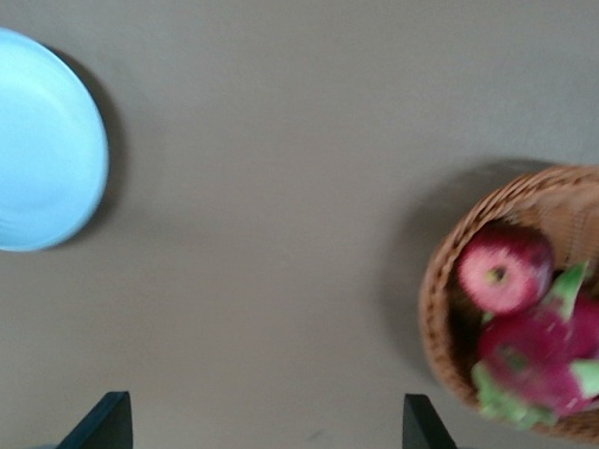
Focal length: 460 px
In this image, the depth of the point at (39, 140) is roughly 43.6cm.
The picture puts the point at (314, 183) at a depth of 44.1cm.
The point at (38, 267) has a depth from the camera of 46.6cm.
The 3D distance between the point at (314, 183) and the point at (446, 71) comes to 15.4cm.
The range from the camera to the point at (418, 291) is 45.9cm.
